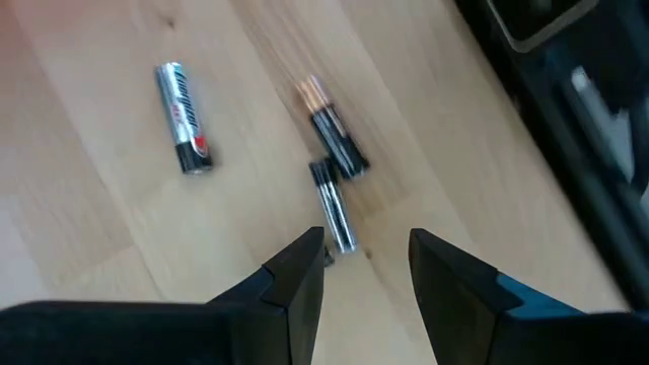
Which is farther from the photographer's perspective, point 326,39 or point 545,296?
point 326,39

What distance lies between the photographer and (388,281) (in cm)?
15.4

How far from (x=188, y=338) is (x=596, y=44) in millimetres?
156

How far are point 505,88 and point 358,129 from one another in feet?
0.241

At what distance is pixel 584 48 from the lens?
0.402 ft

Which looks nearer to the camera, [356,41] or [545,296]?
[545,296]

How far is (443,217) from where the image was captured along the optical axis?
0.155 m

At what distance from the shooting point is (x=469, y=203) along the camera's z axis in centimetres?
15.5

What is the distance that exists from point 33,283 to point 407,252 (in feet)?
0.590

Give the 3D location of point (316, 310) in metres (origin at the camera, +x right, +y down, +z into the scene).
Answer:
(-0.003, 0.037, 0.096)

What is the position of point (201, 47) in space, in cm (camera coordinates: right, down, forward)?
(-6.1, -6.7, 15.9)

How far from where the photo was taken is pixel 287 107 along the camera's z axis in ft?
0.515

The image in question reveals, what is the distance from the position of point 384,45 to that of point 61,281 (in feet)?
0.634

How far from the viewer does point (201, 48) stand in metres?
0.159

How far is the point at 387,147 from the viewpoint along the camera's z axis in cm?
15.6

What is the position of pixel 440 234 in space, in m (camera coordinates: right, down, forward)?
(0.053, 0.023, 0.154)

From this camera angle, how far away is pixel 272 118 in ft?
0.515

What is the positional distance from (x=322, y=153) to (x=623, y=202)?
0.140 meters

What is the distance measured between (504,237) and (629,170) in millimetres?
63

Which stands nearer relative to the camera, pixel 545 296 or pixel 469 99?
pixel 545 296

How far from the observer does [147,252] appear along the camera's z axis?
0.156m
